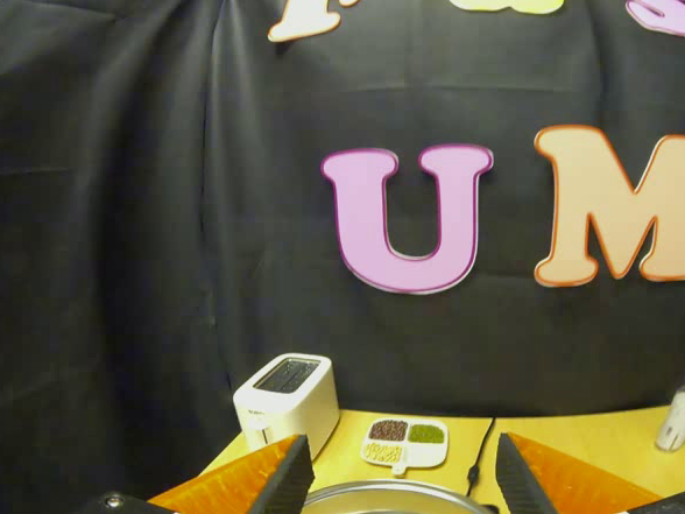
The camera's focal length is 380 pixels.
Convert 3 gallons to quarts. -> 3 gallons is 12 quarts.
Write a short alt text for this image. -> Toaster and divided dish before a lettered black curtain
In this picture, how far from the camera is the tabletop near 626,450? -> 42.6cm.
How do pixel 266,234 and the sectioned dish near 404,441 compare, which is closer to the camera? -> The sectioned dish near 404,441.
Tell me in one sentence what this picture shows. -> A gripper with orange fingers reaches toward a light wooden table holding a white toaster and a divided dish, in front of a black curtain decorated with colorful letters.
quick q: pixel 658,143 farther from cam than the point near 682,410? -> Yes.
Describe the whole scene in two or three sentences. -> A light wooden table stands in front of a black fabric backdrop with large pastel letters on it, including a purple U and an orange M. On the table are a white toaster, a white sectioned dish with dark brown, green and pale yellow contents, and a black cord. Two orange gripper fingers and the rim of a round metallic object show at the bottom of the view.
What distance is there between the tabletop near 626,450 and the toaster near 285,403? -> 59.9cm.
